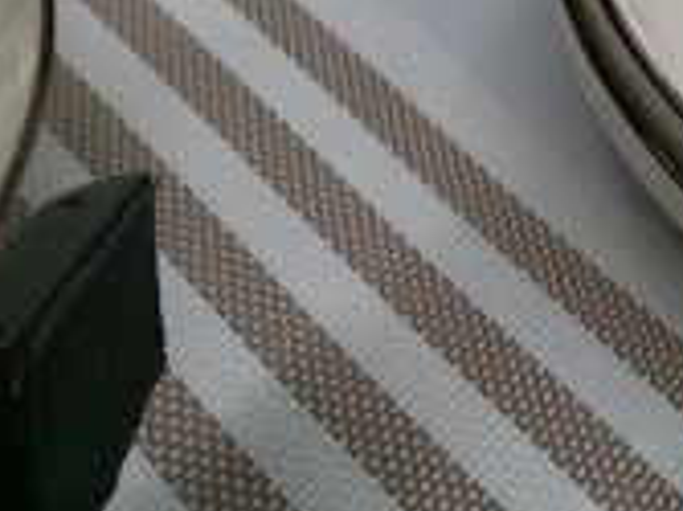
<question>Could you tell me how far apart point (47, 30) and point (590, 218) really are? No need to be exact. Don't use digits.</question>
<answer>ten centimetres</answer>
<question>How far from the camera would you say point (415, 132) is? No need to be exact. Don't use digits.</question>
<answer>seventeen centimetres</answer>
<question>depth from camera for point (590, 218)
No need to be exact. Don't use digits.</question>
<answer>sixteen centimetres</answer>
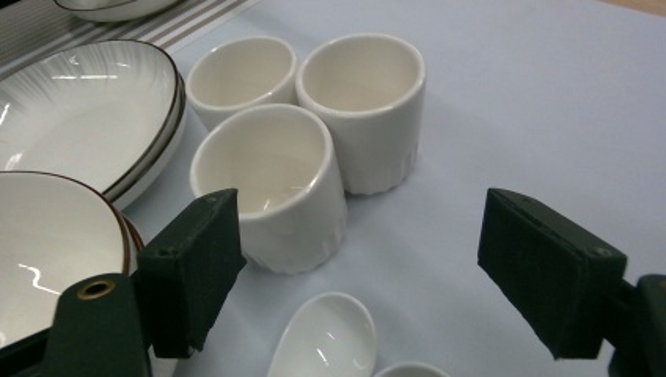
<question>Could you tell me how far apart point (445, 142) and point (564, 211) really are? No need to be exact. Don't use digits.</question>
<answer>eight centimetres</answer>
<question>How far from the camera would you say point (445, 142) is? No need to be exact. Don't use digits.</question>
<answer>twenty-two centimetres</answer>
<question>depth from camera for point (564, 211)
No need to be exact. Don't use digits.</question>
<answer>eighteen centimetres</answer>
